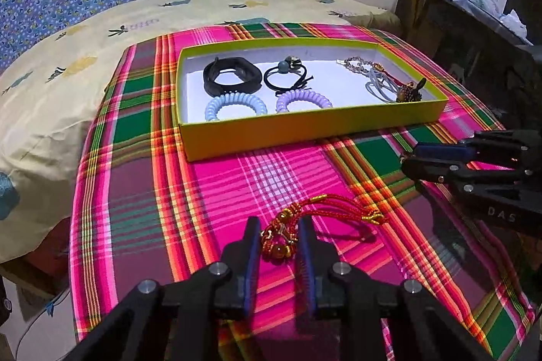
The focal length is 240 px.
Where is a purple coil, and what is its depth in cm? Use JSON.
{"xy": [286, 98], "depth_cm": 21.6}
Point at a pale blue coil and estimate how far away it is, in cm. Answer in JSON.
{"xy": [235, 98], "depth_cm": 20.8}
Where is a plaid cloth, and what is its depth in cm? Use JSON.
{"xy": [158, 216], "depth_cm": 13.3}
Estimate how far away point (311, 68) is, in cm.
28.0
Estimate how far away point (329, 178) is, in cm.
16.7
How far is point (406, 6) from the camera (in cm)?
96.2
